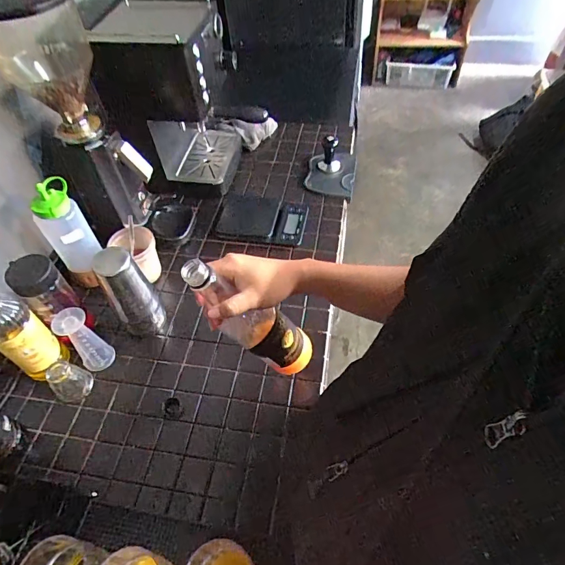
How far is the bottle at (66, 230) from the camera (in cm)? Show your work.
Opposite edges: (39, 182), (88, 272)
Real size ≈ 19.3 cm
Size in the image = sqrt((88 - 39)^2 + (272 - 182)^2) = 102 px
Focal length ≈ 400 px
Distance = focal length * real size / size in the image = 400 * 19.3 / 102 = 75.7 cm
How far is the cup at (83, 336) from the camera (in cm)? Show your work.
Opposite edges: (60, 311), (107, 368)
Real size ≈ 12.6 cm
Size in the image = sqrt((107 - 60)^2 + (368 - 311)^2) = 74 px
Distance = focal length * real size / size in the image = 400 * 12.6 / 74 = 68.1 cm
